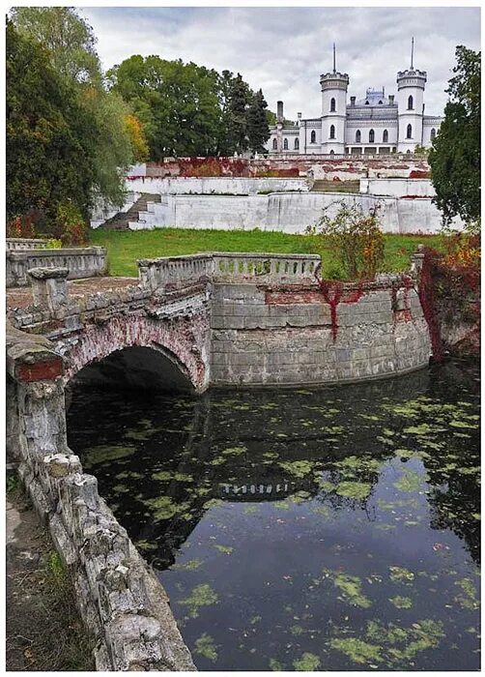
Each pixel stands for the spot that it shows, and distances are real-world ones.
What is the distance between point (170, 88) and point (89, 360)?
51.0 meters

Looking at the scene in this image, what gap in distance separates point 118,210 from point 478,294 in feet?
82.6

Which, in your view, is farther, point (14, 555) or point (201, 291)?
point (201, 291)

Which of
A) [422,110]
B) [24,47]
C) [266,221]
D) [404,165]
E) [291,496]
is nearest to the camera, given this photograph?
[291,496]

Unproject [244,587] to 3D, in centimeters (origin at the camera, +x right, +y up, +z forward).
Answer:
(4, -365, 915)

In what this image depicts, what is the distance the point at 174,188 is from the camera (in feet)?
143

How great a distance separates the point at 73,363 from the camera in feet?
37.2

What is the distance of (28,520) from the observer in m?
6.05

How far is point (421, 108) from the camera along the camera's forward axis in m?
73.0

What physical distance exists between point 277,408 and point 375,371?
14.2 feet

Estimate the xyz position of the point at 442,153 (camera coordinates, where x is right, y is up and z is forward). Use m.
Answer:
(8.76, 8.09, 27.28)

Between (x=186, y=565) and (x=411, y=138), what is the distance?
71416 millimetres

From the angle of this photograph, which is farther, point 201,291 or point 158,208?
point 158,208

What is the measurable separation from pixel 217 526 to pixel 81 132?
23.9m

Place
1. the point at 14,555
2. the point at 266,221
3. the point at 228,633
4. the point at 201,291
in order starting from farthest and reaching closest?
the point at 266,221
the point at 201,291
the point at 228,633
the point at 14,555

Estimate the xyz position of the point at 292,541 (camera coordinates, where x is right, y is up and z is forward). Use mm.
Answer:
(837, -3406, 10500)

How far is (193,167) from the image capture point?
47500mm

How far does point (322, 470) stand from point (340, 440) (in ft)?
5.48

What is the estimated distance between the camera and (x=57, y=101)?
27.8 meters

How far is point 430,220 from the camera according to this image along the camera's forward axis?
37.7m

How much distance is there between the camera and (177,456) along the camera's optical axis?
13.6 m

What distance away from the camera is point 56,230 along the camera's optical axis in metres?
26.0

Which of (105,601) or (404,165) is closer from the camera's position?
(105,601)
